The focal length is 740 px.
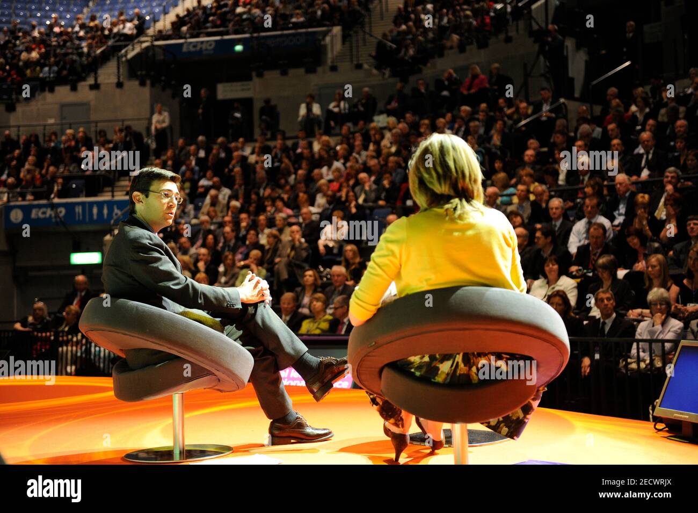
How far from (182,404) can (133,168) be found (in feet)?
39.5

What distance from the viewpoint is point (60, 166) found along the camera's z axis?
44.3ft

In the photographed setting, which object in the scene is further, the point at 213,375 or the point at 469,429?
the point at 469,429

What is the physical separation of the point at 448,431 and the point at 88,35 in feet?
53.2

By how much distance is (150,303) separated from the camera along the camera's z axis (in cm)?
292

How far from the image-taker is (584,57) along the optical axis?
38.5ft

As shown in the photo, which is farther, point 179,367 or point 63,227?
point 63,227

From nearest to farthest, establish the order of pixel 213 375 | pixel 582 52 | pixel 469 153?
pixel 469 153, pixel 213 375, pixel 582 52

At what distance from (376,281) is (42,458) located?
1.75 metres

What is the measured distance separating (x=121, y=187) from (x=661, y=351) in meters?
11.3

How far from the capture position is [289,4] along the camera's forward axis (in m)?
16.4

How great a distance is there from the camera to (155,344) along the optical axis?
2639 mm

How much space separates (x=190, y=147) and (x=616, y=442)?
1046 cm

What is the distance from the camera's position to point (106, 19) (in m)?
16.6

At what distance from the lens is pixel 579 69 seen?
38.1 ft

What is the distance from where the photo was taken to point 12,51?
54.9 feet

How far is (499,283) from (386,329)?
37 cm

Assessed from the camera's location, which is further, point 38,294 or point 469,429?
point 38,294

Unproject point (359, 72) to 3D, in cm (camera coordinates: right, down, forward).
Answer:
(21, -368, 1473)

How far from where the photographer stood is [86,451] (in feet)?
10.4

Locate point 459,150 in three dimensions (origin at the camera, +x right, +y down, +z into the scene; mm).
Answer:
(344, -328, 2281)

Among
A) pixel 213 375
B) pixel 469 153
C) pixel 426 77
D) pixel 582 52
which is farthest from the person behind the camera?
pixel 426 77

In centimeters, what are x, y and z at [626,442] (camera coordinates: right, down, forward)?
(118, 79, 312)
